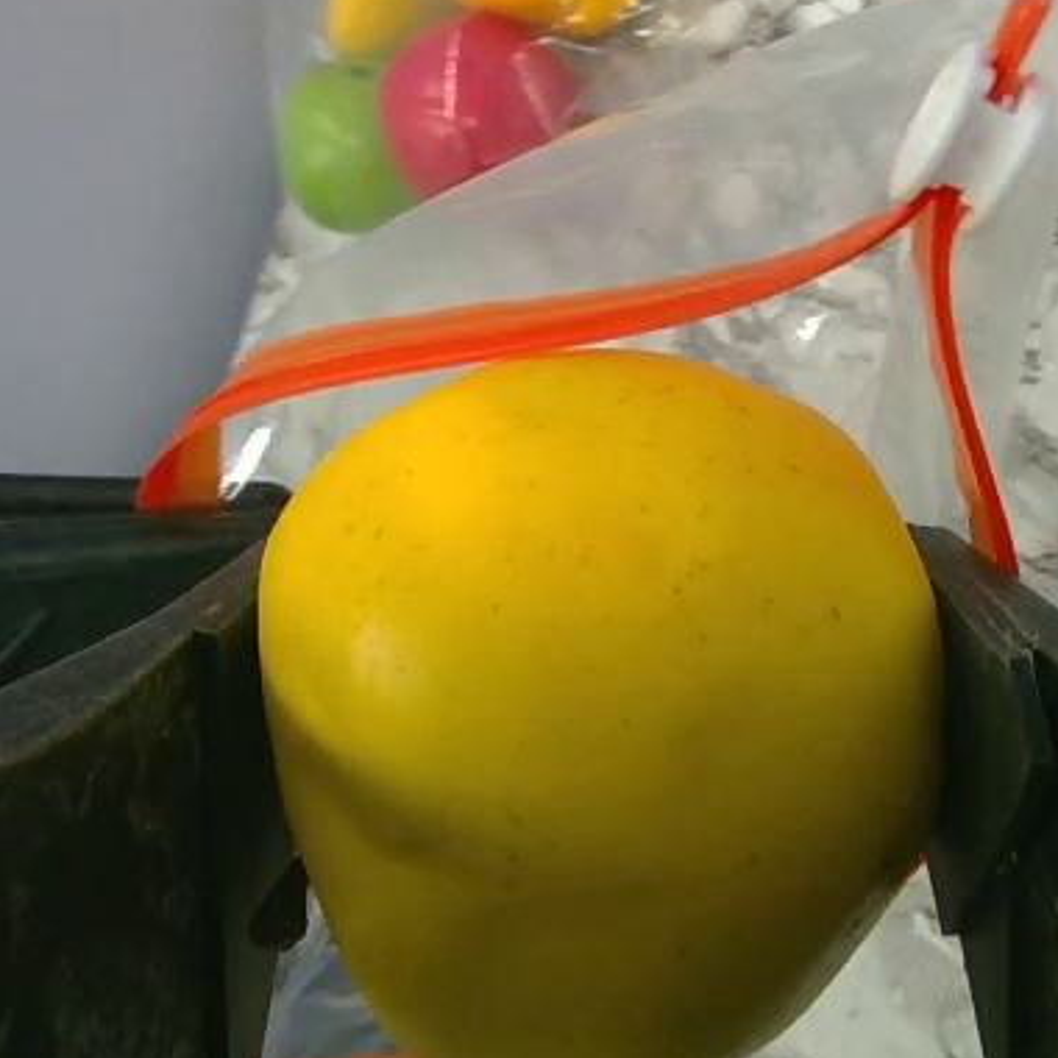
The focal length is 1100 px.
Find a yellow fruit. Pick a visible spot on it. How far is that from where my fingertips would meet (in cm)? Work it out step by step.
Where the fingertips would meet: at (617, 546), depth ~ 14.9 cm
Yellow fruit: at (602, 644), depth ~ 9.2 cm
Ahead = object depth - fingertip depth = 9.2 - 14.9 = -5.7 cm
Right of the fingertips ~ 0.1 cm
Down from the fingertips ~ 0.1 cm
Distance = sqrt(ahead**2 + right**2 + down**2) = sqrt((-5.7)**2 + 0.1**2 + 0.1**2) = 5.7 cm
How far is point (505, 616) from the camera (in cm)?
9.3
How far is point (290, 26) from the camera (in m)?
0.554
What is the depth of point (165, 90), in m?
0.578
